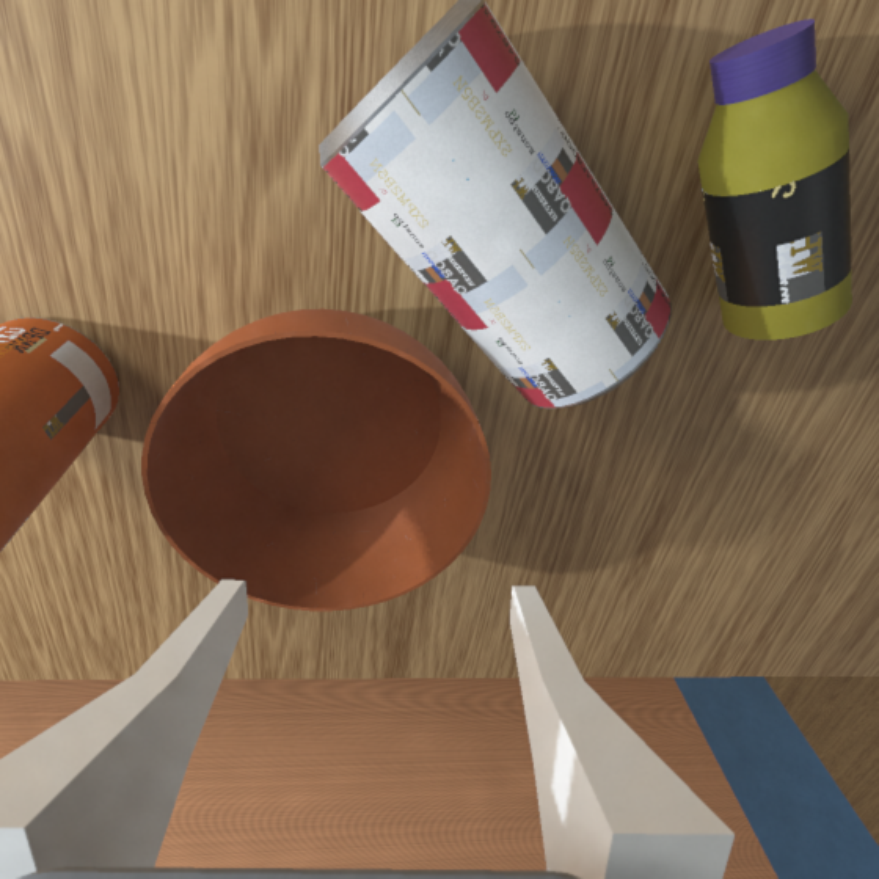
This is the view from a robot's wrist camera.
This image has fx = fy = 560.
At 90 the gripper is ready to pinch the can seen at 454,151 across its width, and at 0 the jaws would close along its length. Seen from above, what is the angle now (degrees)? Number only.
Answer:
48
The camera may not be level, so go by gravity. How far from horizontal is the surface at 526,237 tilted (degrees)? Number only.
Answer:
4
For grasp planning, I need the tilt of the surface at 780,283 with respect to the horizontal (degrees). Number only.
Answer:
31
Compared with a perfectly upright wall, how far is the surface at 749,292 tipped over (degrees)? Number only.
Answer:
32
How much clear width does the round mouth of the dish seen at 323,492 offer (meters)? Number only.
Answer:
0.13
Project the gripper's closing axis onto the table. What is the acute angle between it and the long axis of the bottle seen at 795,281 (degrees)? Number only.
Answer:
65
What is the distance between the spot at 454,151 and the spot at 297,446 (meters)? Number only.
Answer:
0.15
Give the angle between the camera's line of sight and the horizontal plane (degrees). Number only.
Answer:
58
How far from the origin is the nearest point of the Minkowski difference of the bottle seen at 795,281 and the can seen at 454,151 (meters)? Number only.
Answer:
0.03
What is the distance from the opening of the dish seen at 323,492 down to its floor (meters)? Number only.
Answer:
0.05
